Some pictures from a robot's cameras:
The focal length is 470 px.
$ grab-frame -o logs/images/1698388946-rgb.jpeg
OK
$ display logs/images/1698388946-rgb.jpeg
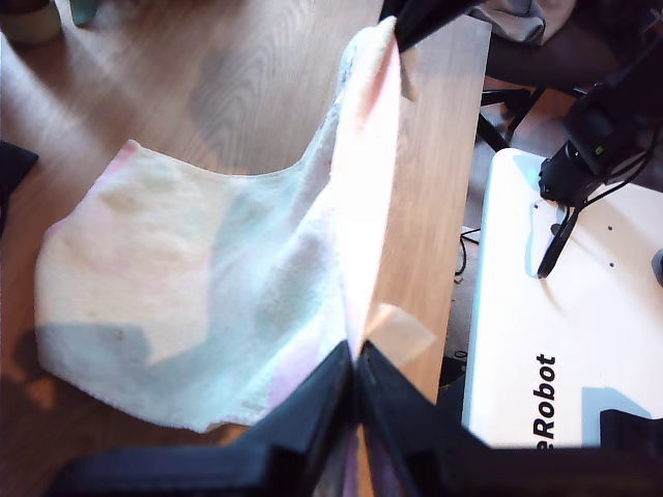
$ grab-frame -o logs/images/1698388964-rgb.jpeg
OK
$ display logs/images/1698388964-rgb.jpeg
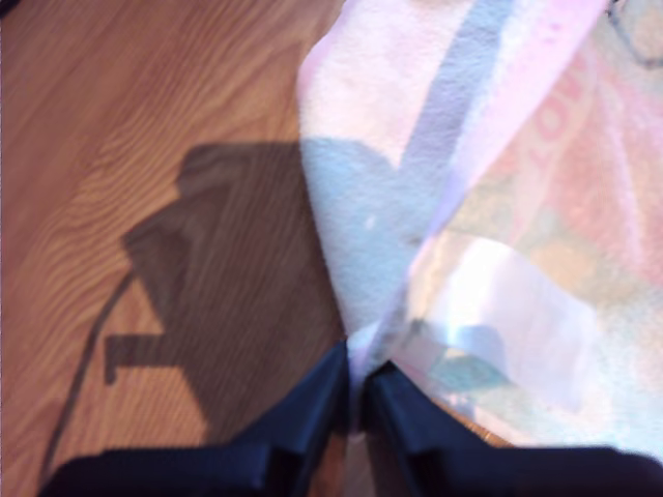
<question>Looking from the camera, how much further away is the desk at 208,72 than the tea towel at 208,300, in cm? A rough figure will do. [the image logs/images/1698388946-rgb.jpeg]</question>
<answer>Around 12 centimetres deeper.</answer>
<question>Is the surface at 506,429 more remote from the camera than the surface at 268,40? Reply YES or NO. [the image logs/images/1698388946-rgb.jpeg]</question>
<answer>NO</answer>
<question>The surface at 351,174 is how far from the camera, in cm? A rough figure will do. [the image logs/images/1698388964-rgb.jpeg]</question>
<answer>Depth: 19 centimetres.</answer>
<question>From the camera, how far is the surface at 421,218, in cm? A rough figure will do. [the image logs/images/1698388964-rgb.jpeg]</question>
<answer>About 18 centimetres from the camera.</answer>
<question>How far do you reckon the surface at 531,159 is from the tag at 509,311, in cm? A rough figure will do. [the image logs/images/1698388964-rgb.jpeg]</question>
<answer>Looks like 6 centimetres.</answer>
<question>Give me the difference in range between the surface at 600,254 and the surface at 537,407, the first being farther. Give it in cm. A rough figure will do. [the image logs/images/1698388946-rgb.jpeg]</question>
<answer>9 centimetres farther.</answer>
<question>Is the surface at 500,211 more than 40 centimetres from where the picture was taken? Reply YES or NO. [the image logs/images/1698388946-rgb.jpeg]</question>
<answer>YES</answer>
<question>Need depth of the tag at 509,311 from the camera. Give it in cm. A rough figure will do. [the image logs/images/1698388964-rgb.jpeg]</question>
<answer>Around 18 centimetres.</answer>
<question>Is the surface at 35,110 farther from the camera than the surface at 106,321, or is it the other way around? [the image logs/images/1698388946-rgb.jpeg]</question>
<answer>I think the surface at 35,110.</answer>
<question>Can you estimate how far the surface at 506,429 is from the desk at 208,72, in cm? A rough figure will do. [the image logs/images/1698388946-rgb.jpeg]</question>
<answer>They're about 50 centimetres apart.</answer>
